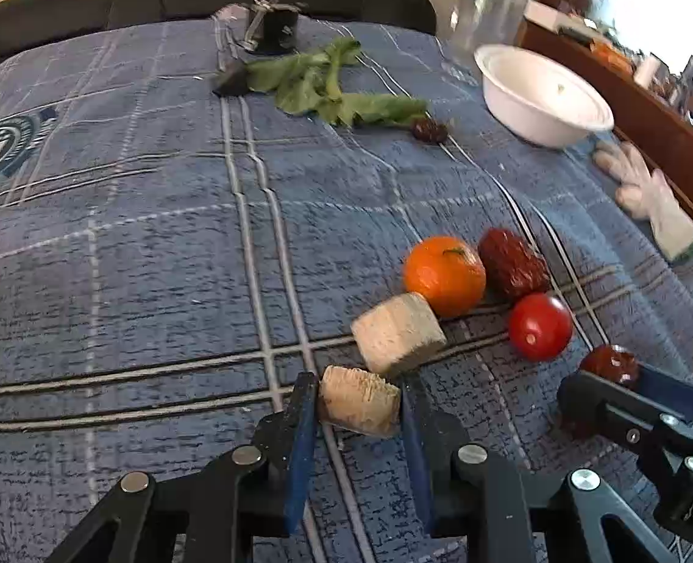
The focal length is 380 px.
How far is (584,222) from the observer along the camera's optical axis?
224mm

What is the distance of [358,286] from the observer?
162mm

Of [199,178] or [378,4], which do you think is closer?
[199,178]

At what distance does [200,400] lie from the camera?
120 mm

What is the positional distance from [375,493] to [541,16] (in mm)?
1080

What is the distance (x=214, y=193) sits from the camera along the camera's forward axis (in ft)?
0.55

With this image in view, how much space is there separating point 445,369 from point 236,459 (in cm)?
9.6

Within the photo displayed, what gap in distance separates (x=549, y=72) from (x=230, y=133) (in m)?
0.34

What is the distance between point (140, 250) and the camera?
14.4 centimetres

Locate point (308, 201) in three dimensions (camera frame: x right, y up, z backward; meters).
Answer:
(-0.019, 0.038, -0.177)

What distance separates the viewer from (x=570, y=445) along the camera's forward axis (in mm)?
127

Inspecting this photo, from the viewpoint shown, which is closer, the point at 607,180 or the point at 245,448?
the point at 245,448

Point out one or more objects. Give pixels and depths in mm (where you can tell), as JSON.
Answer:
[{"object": "tomato", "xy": [540, 325], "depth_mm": 139}, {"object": "white bowl", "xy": [545, 105]}, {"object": "red date", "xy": [512, 263], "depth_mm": 163}]

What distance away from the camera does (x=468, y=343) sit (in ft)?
0.51

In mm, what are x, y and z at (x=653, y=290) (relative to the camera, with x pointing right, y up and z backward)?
(221, -6, -204)

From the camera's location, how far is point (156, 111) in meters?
0.24

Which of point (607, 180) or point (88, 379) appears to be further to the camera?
point (607, 180)

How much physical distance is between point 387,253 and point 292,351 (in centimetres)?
6.7
